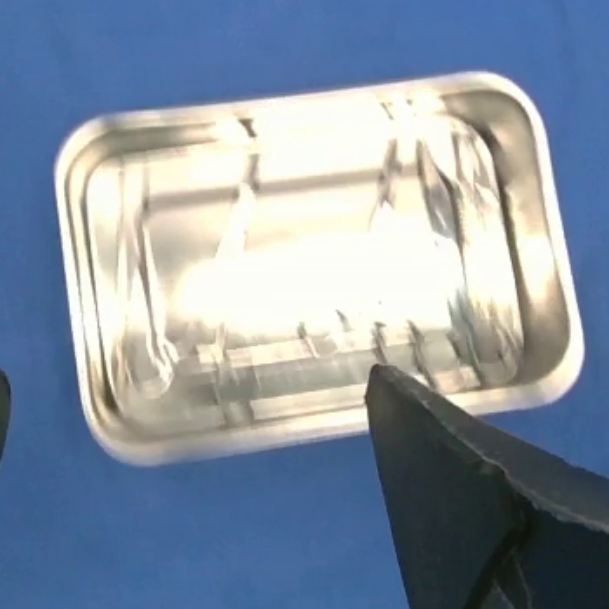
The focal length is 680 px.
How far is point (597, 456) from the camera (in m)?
0.361
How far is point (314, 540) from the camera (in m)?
0.349
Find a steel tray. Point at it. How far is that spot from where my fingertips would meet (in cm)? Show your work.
Where the fingertips would meet: at (189, 377), depth ≈ 14.8 cm
Steel tray: at (263, 249), depth ≈ 36.5 cm
Forward = object depth − fingertip depth = 36.5 − 14.8 = 21.7 cm
Right of the fingertips ≈ 2.8 cm
Down from the fingertips ≈ -3.3 cm
Total distance = √(forward² + right² + down²) = √(21.7² + 2.8² + (-3.3)²) = 22.1 cm
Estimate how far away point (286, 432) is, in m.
0.337
